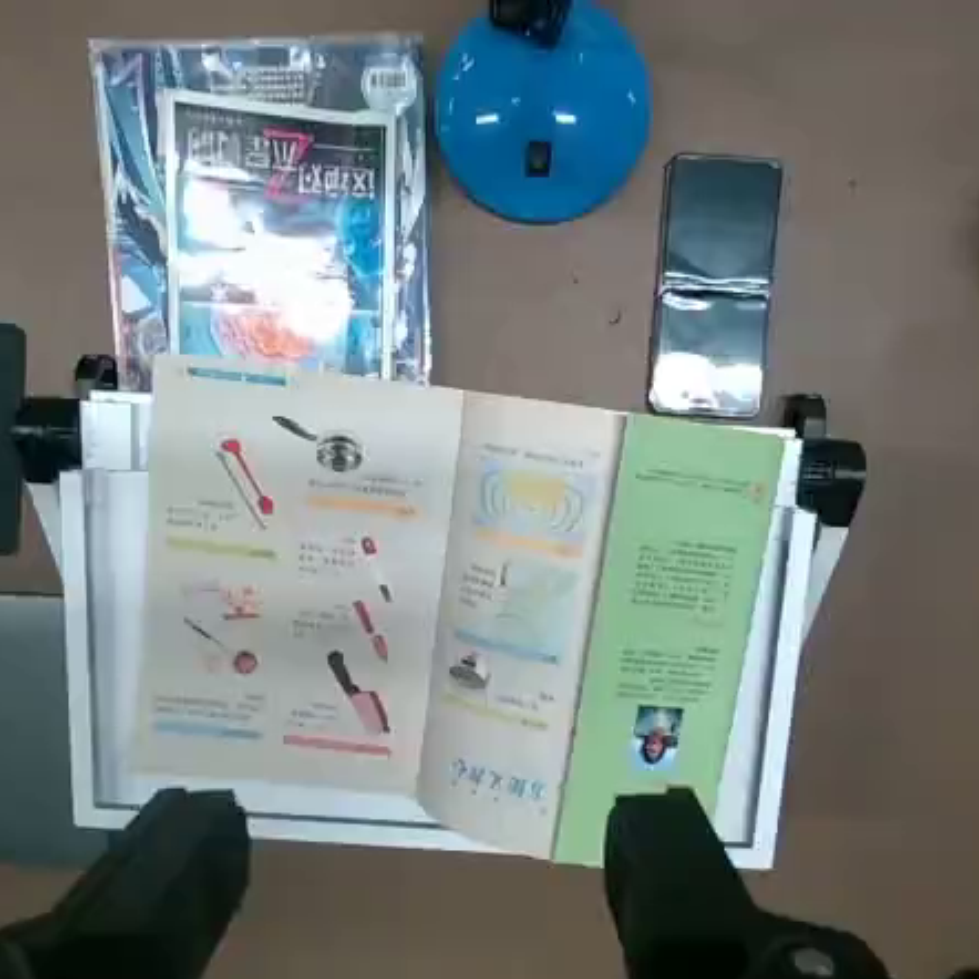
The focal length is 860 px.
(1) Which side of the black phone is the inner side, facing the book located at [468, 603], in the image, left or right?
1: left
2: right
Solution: 1
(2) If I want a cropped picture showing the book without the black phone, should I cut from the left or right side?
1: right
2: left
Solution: 1
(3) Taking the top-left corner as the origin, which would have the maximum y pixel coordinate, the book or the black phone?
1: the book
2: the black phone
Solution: 1
